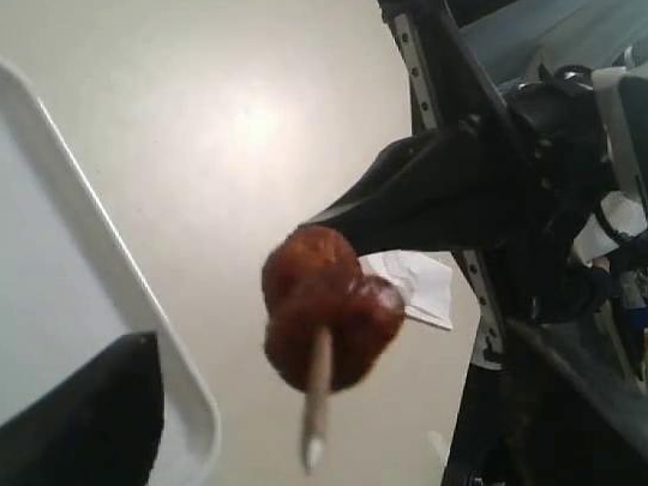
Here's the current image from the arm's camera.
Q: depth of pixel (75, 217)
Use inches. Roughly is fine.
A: It's about 12 in away.
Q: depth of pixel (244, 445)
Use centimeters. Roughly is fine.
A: I'd estimate 39 cm.
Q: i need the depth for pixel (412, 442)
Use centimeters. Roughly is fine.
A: Roughly 57 cm.
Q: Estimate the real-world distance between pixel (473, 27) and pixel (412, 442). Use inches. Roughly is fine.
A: About 71 in, straight-line.
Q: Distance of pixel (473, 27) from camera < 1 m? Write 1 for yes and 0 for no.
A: 0
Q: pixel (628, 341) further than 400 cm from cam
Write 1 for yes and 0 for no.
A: 0
